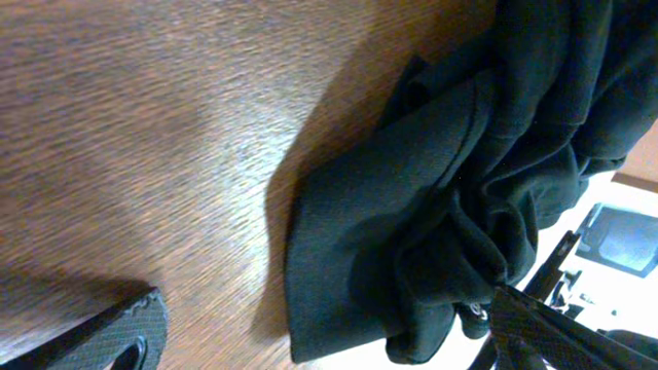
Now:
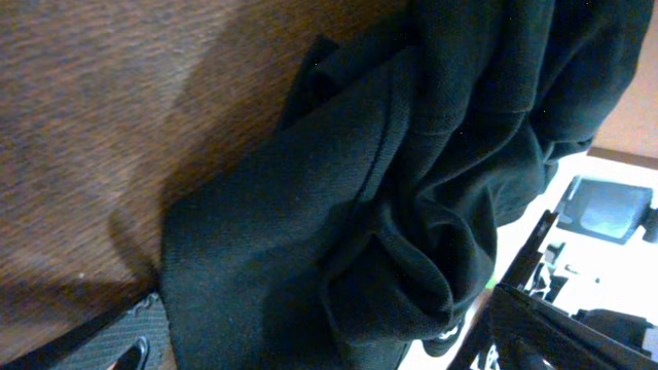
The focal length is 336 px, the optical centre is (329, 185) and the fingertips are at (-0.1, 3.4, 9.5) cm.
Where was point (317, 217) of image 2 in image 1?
[408, 196]
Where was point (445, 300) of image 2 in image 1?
[501, 273]
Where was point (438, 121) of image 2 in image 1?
[509, 128]
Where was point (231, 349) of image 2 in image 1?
[323, 303]
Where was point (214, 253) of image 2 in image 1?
[333, 214]
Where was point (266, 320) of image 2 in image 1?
[350, 281]
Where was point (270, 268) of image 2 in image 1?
[365, 234]
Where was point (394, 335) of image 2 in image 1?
[459, 295]
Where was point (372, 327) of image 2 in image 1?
[442, 288]
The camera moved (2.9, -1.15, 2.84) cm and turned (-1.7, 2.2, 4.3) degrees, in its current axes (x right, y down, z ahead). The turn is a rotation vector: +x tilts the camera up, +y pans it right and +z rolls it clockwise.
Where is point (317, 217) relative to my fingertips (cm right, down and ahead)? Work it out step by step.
Same point in image 1: (408, 196)
Lens distortion: small
With the camera's turn undone = (408, 196) rotated by (1.7, -2.2, -4.3) degrees = (395, 181)
Shift in x = 395 - 317 = 78 px
Pixels from centre = 395 - 329 = 66 px
Depth = (focal length * move right - pixels from centre * move ahead) / shift = (336 * 2.9 - 66 * 2.84) / 78 = (974.4 - 187.44) / 78 = 786.96 / 78 = 10.1 cm
Right of the camera = (x - centre x) * depth / focal length = (317 - 329) * 10.1 / 336 = -0.4 cm
Down from the camera = (y - centre y) * depth / focal length = (217 - 185) * 10.1 / 336 = 1.0 cm
From the fingertips = (right, down, depth) - fingertips = (-0.4, 1.0, 10.1) - (-0.1, 3.4, 9.5) = (-0.3, -2.4, 0.6) cm
Between the fingers? no
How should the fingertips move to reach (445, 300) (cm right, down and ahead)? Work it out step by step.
Same point in image 1: (501, 273)
Lens distortion: small
With the camera's turn undone = (501, 273) rotated by (1.7, -2.2, -4.3) degrees = (490, 249)
Shift in y = 249 - 300 = -51 px
Pixels from centre = 249 - 185 = 64 px
Depth = (focal length * move down - pixels from centre * move ahead) / shift = (336 * (-1.15) - 64 * 2.84) / (-51) = (-386.4 - 181.76) / (-51) = -568.16 / (-51) = 11.1 cm
Right of the camera = (x - centre x) * depth / focal length = (445 - 329) * 11.1 / 336 = 3.8 cm
Down from the camera = (y - centre y) * depth / focal length = (300 - 185) * 11.1 / 336 = 3.8 cm
From the fingertips = (right, down, depth) - fingertips = (3.8, 3.8, 11.1) - (-0.1, 3.4, 9.5) = (3.9, 0.4, 1.6) cm
Between the fingers? maybe
